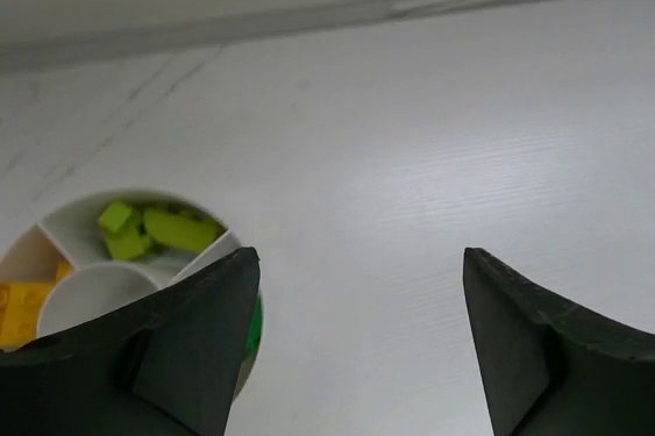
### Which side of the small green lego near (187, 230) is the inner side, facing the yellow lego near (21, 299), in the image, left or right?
left

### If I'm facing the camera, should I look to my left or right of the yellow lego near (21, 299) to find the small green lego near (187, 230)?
left

